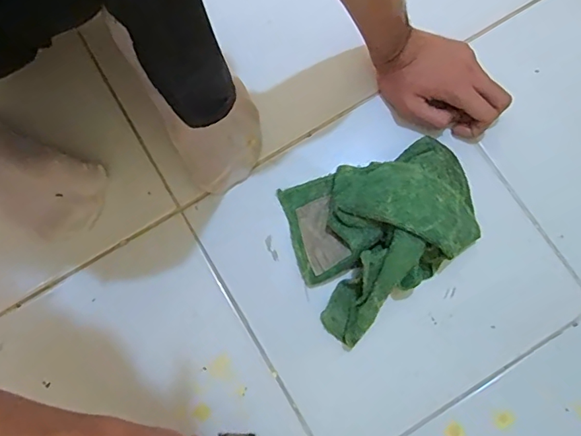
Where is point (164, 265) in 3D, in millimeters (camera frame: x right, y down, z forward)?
(-127, 48, 495)

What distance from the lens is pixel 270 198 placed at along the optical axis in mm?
504

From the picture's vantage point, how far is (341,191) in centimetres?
47.4

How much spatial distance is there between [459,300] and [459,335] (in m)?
0.033

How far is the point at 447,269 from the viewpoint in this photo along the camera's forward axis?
48.6cm

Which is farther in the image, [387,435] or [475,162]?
[475,162]

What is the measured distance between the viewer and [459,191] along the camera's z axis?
0.465 m

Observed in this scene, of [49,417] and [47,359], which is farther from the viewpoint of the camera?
[47,359]

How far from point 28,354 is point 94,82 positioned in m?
0.294

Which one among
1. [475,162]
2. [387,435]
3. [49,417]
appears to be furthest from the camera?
[475,162]

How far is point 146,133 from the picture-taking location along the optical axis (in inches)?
20.85

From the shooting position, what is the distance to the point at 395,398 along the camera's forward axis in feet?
1.511

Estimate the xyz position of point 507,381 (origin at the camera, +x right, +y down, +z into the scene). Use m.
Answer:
(0.202, 0.152, 0.456)

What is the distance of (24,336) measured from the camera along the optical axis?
0.481 m

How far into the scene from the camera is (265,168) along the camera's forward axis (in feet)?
1.684

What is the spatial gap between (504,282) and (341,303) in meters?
0.162

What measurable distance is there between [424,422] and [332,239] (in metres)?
0.190

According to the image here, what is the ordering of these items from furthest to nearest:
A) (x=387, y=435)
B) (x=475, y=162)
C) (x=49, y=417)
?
(x=475, y=162) → (x=387, y=435) → (x=49, y=417)

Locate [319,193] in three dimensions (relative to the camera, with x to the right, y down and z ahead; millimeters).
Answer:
(30, -26, 508)

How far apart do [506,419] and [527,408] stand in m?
0.022

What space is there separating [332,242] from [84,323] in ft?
0.845

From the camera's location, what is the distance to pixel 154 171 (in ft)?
1.697

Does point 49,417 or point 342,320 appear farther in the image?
point 342,320
